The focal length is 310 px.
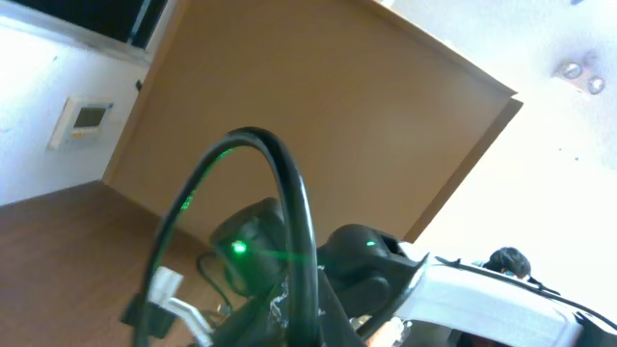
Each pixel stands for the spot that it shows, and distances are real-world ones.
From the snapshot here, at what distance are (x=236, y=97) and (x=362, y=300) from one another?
686 mm

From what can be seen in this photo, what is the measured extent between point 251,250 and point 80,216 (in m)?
0.692

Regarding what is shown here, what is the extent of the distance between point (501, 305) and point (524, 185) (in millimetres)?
2231

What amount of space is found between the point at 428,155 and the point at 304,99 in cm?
33.9

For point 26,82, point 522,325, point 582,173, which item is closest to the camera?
point 522,325

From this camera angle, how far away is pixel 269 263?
10.59 inches

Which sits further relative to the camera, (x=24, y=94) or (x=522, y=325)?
(x=24, y=94)

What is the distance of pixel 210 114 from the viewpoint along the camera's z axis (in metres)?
0.851

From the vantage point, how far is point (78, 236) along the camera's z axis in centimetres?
68.2

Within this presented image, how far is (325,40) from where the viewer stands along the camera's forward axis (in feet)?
2.499

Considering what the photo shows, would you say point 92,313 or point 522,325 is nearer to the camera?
point 522,325

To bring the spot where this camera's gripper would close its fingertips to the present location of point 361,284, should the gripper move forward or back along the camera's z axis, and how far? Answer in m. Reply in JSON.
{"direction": "forward", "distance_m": 0.169}

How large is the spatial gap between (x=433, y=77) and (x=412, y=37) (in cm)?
10.6

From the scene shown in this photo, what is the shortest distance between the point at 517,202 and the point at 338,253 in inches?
91.85

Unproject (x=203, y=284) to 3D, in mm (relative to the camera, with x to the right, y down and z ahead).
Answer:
(-258, 271, 766)

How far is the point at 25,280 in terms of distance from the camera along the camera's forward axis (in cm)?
53.1

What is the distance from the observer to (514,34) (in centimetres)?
197.3

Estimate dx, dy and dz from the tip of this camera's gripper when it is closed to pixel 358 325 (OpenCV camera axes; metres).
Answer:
(0.045, 0.101, 0.184)

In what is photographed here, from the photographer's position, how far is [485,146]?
74.1 cm

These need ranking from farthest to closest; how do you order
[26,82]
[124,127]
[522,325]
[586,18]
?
[586,18], [124,127], [26,82], [522,325]

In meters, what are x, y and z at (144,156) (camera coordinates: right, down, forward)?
(-0.480, -0.052, 0.906)

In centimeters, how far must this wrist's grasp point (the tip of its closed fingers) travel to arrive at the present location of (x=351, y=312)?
19.4

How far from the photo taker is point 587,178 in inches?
80.72

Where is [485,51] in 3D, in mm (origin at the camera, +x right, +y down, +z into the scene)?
(1145, -798, 2015)

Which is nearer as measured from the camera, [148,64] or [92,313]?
[92,313]

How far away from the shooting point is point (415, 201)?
0.794 metres

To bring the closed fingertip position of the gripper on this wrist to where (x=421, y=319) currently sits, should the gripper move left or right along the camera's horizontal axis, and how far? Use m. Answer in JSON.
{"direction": "right", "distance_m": 0.105}
